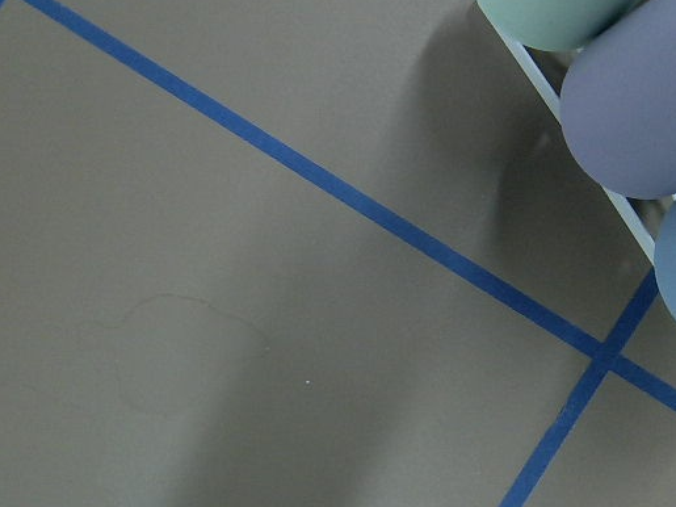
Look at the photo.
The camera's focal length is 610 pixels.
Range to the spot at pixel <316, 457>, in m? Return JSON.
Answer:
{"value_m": 0.321}
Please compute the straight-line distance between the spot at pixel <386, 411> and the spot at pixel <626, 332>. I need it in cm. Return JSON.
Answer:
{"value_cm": 13.3}
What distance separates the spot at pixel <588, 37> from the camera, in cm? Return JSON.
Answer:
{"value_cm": 26.1}
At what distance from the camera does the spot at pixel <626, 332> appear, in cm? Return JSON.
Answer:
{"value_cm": 31.2}
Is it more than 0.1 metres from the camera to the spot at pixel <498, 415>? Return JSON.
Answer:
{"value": true}
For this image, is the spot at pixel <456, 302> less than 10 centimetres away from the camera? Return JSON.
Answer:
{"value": false}
